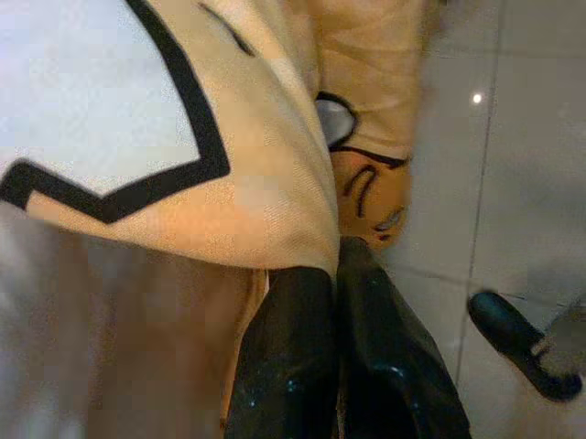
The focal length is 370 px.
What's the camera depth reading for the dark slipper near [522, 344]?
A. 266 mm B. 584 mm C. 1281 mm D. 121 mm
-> B.
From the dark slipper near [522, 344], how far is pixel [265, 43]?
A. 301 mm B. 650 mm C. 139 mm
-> B.
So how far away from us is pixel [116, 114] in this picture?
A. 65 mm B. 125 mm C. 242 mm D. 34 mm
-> A.
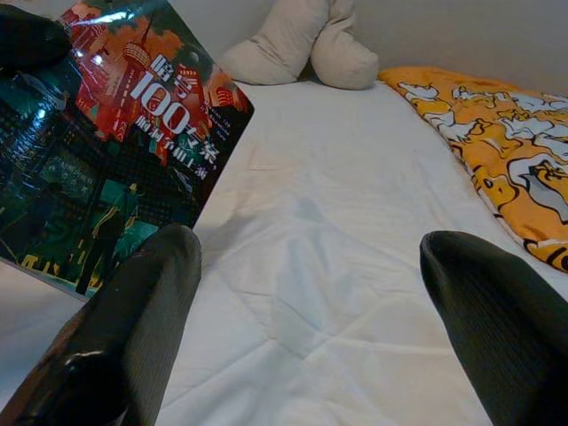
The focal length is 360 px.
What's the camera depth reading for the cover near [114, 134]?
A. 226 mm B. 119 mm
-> A.
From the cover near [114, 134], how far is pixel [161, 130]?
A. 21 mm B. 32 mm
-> B.
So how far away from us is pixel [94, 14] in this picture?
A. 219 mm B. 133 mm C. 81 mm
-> A.
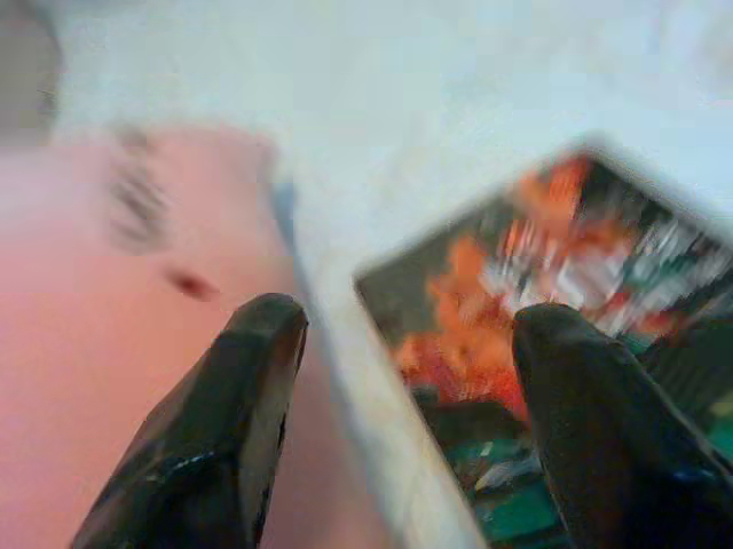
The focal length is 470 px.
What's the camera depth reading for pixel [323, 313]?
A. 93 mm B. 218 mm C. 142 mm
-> B.
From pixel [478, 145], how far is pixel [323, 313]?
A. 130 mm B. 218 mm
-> A.
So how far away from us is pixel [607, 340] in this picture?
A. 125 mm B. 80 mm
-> B.
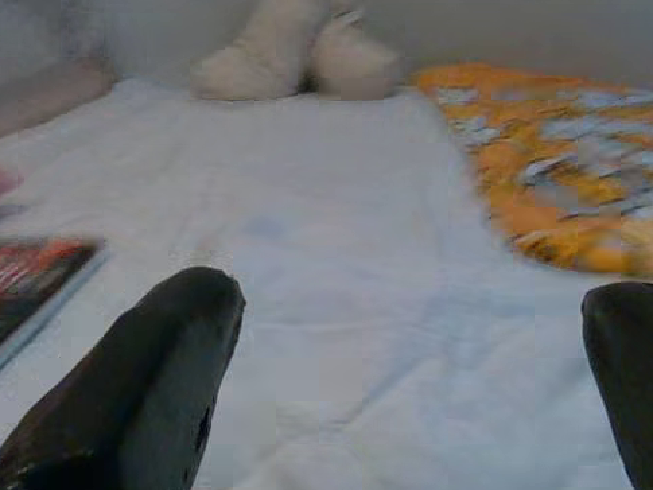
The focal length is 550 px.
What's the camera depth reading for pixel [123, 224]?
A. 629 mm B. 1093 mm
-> A.
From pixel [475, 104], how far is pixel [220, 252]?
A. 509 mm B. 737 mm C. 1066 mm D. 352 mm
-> B.
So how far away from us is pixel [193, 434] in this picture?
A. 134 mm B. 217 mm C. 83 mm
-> C.
